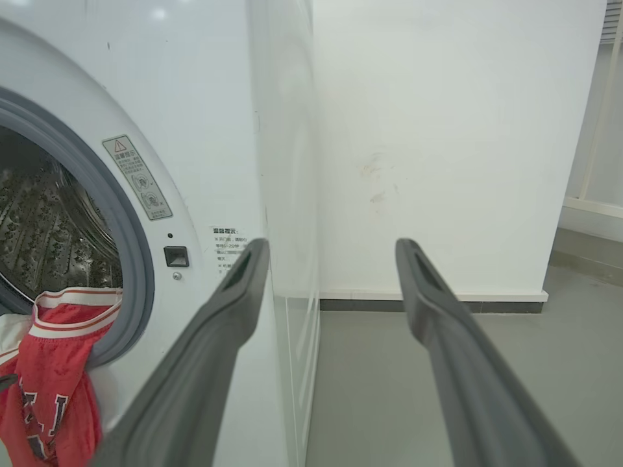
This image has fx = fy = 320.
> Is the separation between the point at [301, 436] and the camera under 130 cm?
Yes.
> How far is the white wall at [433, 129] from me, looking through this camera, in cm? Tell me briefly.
From where the picture was taken, the white wall at [433, 129] is about 81.9 cm away.
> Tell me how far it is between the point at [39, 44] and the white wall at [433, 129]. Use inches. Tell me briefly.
distance from the point at [39, 44] to the white wall at [433, 129] is roughly 31.0 in
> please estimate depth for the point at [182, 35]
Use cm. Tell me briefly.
The point at [182, 35] is at a depth of 23.7 cm.
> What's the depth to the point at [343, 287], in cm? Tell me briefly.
The point at [343, 287] is at a depth of 102.3 cm.
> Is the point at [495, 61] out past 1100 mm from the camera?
No.
